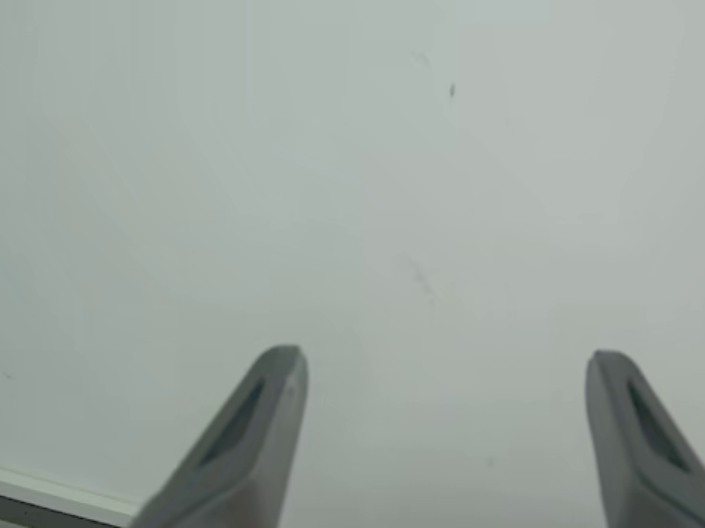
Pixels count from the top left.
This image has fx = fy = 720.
Which has more distance from the camera: the spot at pixel (10, 337) or the spot at pixel (158, 108)? Tell me briefly.

The spot at pixel (10, 337) is more distant.

Distance, the spot at pixel (441, 372) to the spot at pixel (343, 102), in m? Tell me briefly.

Close to 0.216 m.

how far away is the spot at pixel (504, 295) from the camera in this shot
Use m. Tell me briefly.

Roughly 0.525 m from the viewpoint.

Which one is closer to the lens, the spot at pixel (19, 292) or the spot at pixel (593, 304), in this image? Tell me briefly.

Closer: the spot at pixel (593, 304)

how far the spot at pixel (593, 304) from the spot at pixel (158, 108)
Use m. Tell me briefly.

Approximately 0.346 m.

Please tell me the depth of the spot at pixel (343, 102) as seen from the camera. Use m. Tell me briefly.

The camera is 0.516 m from the spot at pixel (343, 102).

The spot at pixel (10, 337) to the spot at pixel (504, 295), how far, in m? Tell me briefly.

I'd say 0.411 m.

How far is the spot at pixel (441, 372) from where the picture was taken, in m? Tell me briefly.

It's roughly 0.561 m from the lens.

